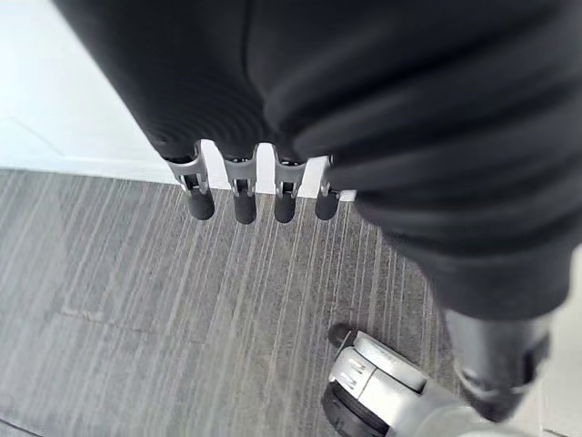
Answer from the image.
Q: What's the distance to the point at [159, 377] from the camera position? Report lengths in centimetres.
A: Close to 61.3 cm.
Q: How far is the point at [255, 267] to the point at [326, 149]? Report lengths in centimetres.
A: Looks like 60.5 cm.
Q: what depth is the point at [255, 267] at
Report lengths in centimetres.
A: Approximately 65.5 cm.
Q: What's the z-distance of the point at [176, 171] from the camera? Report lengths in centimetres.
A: The depth is 12.9 cm.
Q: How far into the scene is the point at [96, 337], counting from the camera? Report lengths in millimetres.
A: Around 655 mm.
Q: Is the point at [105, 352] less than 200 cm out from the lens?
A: yep
